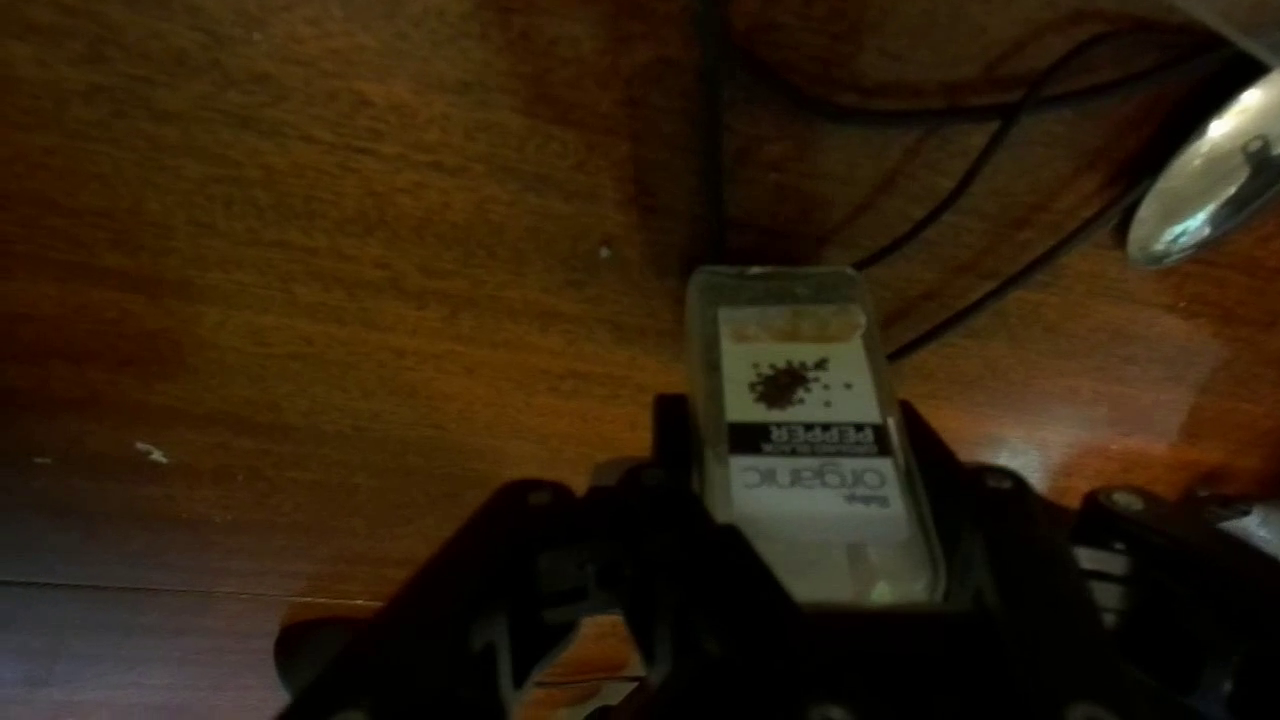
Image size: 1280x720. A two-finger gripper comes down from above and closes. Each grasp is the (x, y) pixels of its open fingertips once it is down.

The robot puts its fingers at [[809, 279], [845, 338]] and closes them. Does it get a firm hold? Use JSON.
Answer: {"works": false, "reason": "misses"}

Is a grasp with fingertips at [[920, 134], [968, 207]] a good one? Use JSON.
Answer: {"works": true}

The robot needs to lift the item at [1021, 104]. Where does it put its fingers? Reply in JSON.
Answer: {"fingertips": [[914, 130], [975, 209]]}

